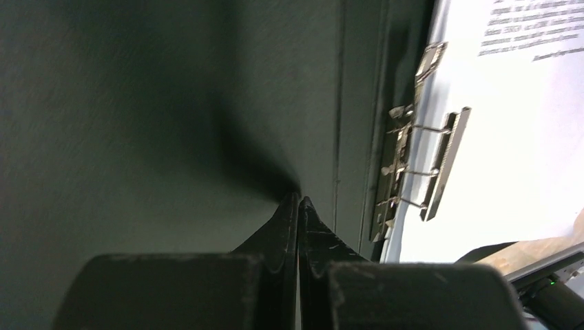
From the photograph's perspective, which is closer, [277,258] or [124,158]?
[277,258]

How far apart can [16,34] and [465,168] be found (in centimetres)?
22.1

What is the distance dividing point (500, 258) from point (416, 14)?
0.318 meters

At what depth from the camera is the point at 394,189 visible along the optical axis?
6.60 inches

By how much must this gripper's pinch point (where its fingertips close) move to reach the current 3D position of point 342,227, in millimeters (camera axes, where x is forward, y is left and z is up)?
(32, -28, -19)

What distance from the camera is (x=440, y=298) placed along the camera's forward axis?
31 millimetres

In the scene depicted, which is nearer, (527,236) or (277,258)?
(277,258)

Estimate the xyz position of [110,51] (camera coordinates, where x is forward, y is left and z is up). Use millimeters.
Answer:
(89, 57, 35)

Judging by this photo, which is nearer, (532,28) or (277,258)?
(277,258)

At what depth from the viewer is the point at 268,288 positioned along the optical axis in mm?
43

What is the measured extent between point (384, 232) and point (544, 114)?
13.6 centimetres

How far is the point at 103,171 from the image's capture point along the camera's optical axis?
4.26 inches

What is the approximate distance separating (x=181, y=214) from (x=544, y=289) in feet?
1.660

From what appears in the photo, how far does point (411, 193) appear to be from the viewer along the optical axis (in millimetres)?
167

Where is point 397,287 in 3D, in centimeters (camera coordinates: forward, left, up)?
(3.1, -1.1, -1.3)

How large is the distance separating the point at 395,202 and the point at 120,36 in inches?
6.03

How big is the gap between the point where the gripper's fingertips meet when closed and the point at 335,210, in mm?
31

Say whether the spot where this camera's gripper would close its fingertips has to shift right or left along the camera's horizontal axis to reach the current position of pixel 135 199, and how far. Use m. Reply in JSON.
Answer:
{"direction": "left", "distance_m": 0.065}

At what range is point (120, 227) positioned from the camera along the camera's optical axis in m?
0.123

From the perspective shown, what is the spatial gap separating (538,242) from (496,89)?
0.285 meters

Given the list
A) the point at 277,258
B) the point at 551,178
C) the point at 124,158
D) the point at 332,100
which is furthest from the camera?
the point at 551,178

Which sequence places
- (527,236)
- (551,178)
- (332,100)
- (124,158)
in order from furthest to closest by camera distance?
(527,236)
(551,178)
(332,100)
(124,158)

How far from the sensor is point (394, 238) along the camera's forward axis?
0.197m

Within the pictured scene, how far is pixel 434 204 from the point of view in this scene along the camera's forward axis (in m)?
0.163

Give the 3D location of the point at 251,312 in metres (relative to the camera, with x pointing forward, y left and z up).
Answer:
(0.031, 0.005, -0.015)

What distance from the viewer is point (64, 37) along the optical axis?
84 mm

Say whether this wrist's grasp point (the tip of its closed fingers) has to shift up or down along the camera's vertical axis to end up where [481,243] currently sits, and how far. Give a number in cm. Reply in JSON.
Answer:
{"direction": "down", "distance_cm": 5.2}
